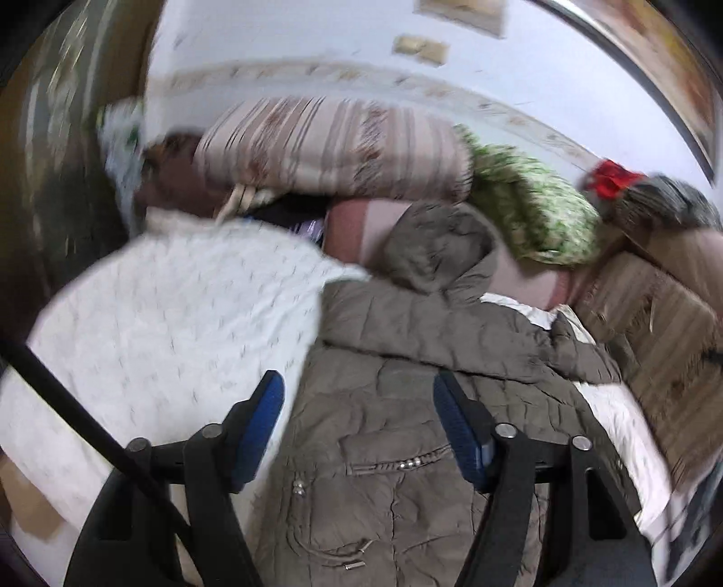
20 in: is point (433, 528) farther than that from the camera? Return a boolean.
false
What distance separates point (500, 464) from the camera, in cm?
6.1
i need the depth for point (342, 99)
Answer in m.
0.708
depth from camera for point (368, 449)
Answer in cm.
28.7
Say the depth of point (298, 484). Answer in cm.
22.5
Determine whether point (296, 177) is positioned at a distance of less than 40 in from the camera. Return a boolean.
true
